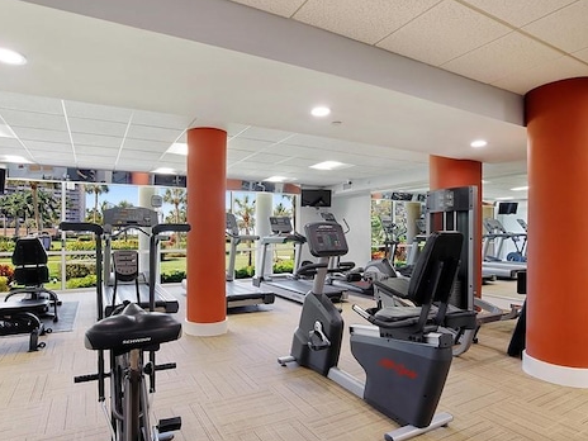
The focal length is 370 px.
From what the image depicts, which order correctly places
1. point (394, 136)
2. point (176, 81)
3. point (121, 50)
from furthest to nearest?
point (394, 136) > point (176, 81) > point (121, 50)

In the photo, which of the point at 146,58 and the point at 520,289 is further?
the point at 520,289

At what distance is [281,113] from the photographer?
3.58m

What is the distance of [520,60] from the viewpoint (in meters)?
3.12

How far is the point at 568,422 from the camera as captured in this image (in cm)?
267

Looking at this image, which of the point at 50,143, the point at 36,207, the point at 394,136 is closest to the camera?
the point at 394,136

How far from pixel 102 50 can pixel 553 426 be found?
12.8ft

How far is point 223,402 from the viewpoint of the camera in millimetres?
2782

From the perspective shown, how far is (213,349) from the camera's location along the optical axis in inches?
160

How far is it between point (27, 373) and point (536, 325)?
187 inches

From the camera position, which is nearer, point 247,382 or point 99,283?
point 99,283

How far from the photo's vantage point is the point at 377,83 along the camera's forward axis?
9.68 feet

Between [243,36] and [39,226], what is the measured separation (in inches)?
292

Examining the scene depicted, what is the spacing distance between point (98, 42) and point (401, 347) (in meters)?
2.73

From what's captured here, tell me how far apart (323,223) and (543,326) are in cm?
221

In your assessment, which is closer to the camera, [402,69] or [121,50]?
[121,50]

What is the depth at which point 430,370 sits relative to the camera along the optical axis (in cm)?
231

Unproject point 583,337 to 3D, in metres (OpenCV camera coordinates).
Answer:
(2.47, 1.01, 3.32)

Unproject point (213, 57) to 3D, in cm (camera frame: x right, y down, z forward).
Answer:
(-53, -106, 244)

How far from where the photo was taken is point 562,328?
3.37 m

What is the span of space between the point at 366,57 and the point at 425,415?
2535mm

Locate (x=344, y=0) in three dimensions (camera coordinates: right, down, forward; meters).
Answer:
(0.29, -1.32, 2.32)

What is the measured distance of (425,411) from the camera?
2.36 metres
